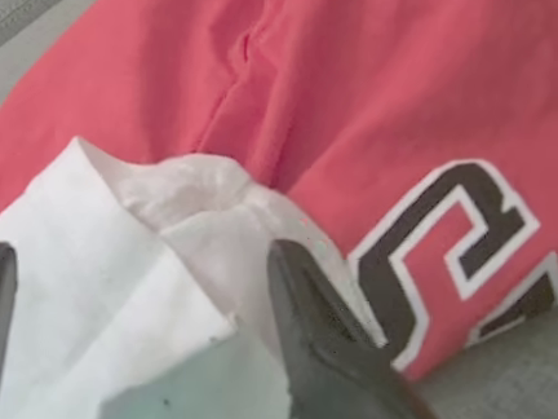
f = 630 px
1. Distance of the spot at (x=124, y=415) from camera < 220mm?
yes
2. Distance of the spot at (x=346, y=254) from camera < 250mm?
yes
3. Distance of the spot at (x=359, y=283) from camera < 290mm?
yes
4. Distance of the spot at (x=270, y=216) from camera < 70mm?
no
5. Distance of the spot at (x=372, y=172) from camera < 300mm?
yes
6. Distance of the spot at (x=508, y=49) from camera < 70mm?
no
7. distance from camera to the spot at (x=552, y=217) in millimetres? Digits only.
136
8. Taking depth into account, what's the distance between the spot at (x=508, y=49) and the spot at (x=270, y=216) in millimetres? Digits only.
69
